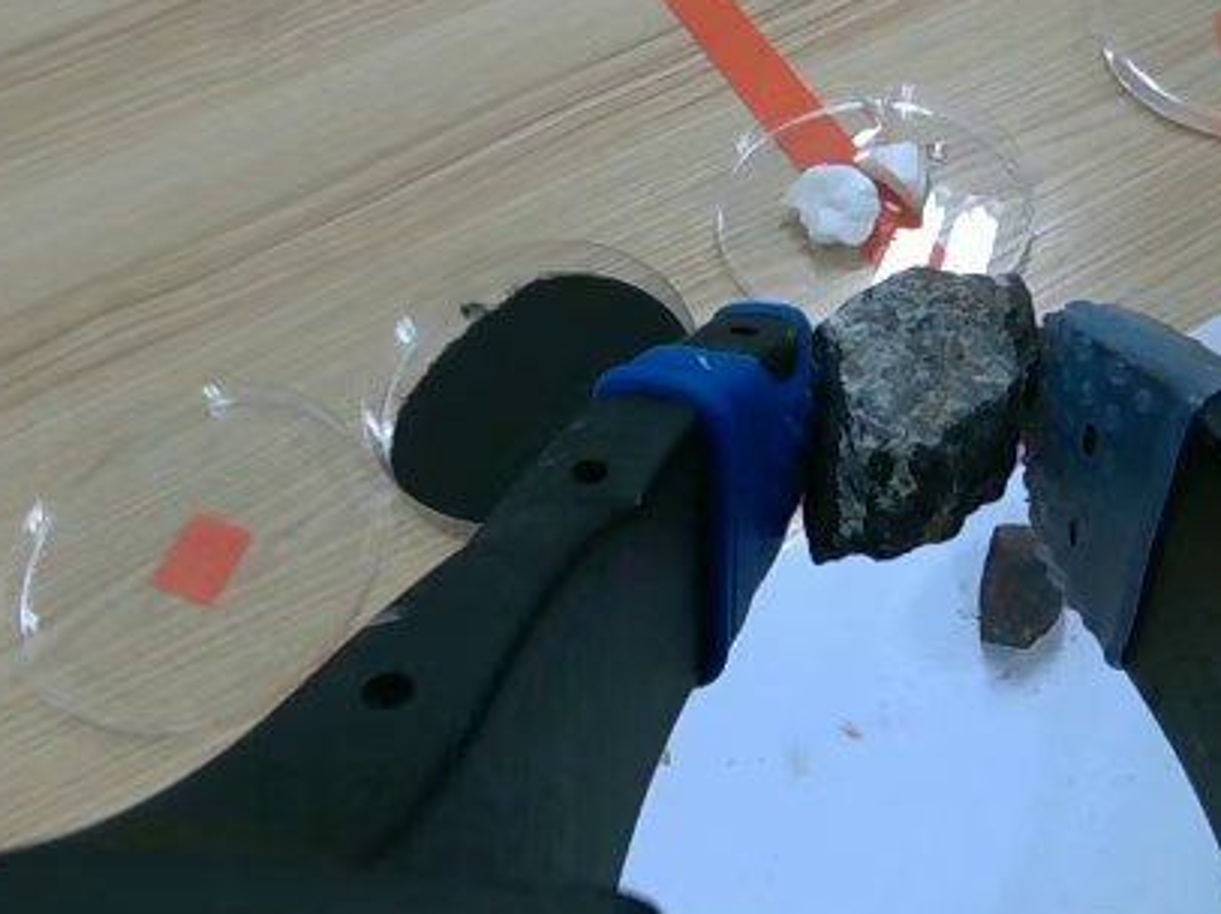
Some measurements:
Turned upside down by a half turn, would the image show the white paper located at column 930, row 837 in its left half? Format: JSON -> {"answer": "yes"}
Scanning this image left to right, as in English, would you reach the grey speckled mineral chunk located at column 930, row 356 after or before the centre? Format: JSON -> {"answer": "after"}
